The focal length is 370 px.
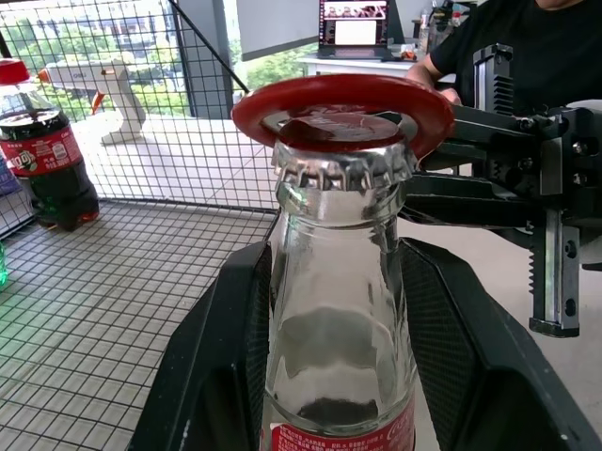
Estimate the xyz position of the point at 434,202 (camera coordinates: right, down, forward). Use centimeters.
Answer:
(4.2, -0.8, 11.5)

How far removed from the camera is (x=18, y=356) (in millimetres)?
240

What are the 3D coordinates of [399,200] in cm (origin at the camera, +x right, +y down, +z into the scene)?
(2.2, -0.6, 8.4)

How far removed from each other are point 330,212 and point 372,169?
0.01 metres

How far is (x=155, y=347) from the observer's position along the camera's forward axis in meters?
0.24

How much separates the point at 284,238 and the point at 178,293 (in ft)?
0.71

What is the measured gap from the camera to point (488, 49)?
147 mm

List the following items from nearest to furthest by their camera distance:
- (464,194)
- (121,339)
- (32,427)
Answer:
(464,194) < (32,427) < (121,339)

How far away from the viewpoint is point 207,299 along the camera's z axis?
0.253 ft

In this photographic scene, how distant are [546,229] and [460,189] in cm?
3.7

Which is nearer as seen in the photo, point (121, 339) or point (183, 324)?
point (183, 324)

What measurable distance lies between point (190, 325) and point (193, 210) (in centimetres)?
32.7

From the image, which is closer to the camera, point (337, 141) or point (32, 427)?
point (337, 141)

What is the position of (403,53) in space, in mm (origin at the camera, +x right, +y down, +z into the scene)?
(376, -639, 1345)

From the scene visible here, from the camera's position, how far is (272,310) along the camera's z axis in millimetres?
98

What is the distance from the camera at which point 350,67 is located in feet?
4.41

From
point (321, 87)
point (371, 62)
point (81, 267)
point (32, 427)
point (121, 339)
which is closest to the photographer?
point (321, 87)

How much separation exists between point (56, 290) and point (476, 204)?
1.005ft

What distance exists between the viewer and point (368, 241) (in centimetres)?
8.5

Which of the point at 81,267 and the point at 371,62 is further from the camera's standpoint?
the point at 371,62

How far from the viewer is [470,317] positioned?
0.216ft

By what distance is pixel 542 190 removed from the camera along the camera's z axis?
0.410 ft
